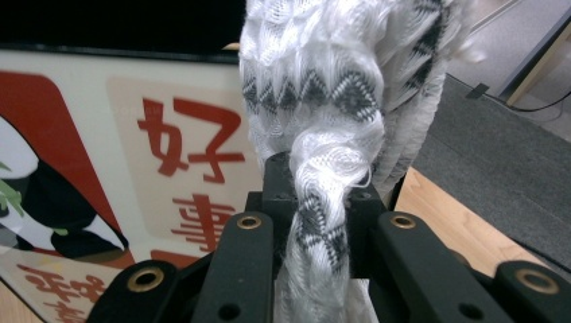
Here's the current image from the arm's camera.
Check whether the distance from the camera to pixel column 16, row 108 exceeds 300 millimetres. Yes or no? no
Taking depth into account, what's the distance between pixel column 310, row 151 and pixel column 16, row 108? ~146 millimetres
From the camera, how far is pixel column 55, row 155? ~152 millimetres
Find the depth of pixel column 282, row 209. ~78 millimetres
What's the camera's distance to pixel column 310, row 151? ~79 millimetres
Need depth of pixel column 187, row 292 from the camera. ~63 millimetres
Pixel column 193, row 172: more than 270 millimetres from the lens or not? Yes or no? no
